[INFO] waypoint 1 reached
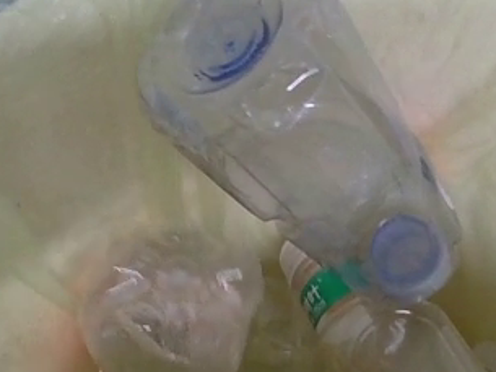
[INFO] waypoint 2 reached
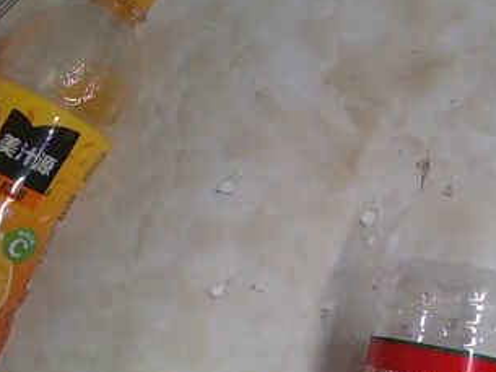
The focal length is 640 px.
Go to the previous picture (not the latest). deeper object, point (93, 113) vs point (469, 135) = point (469, 135)
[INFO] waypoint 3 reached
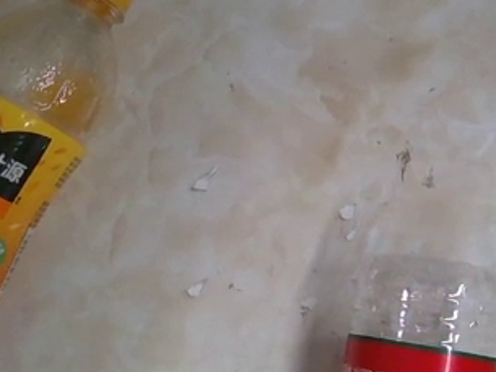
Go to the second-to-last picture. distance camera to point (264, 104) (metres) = 0.335
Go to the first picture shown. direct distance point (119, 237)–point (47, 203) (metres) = 0.048
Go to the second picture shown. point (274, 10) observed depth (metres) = 0.347
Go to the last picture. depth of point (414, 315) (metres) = 0.250
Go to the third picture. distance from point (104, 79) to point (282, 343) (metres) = 0.152
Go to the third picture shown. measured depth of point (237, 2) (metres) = 0.338
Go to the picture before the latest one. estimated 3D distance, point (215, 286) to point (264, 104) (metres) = 0.097
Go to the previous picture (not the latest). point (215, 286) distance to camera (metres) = 0.313
